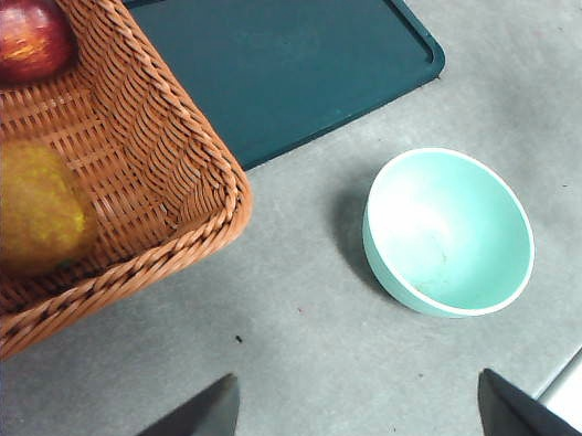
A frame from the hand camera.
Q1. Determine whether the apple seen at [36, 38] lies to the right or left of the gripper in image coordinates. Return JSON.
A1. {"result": "left"}

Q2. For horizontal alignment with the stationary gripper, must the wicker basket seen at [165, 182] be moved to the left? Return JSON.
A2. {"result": false}

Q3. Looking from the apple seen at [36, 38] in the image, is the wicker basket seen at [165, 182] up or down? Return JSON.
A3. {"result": "down"}

